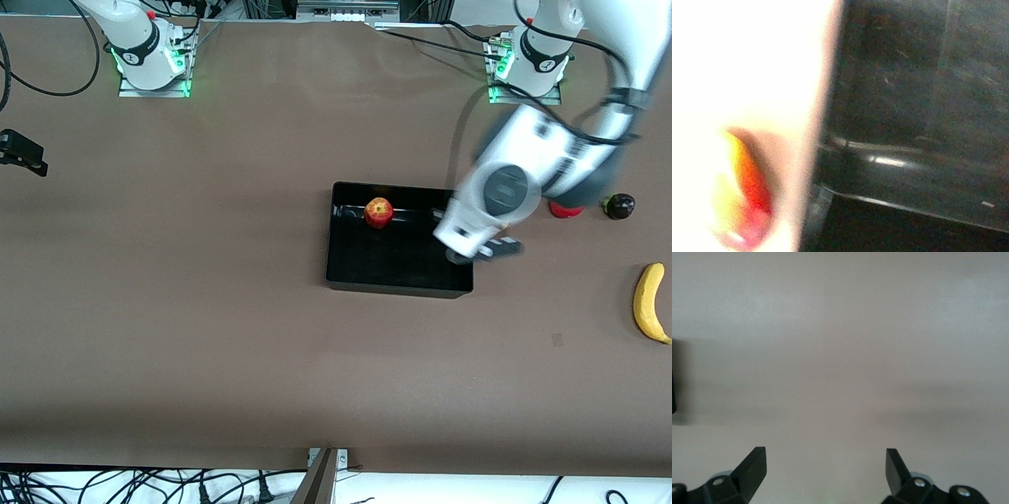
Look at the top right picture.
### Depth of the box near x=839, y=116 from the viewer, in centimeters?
Approximately 33.0 centimeters.

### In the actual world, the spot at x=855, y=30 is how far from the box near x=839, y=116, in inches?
Approximately 3.0 inches.

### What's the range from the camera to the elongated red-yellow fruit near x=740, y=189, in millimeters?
327 millimeters, roughly.

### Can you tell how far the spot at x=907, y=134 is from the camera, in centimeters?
Around 33.1 centimeters.

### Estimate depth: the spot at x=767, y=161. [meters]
Roughly 0.359 meters.

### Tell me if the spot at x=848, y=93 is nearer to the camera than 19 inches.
Yes.

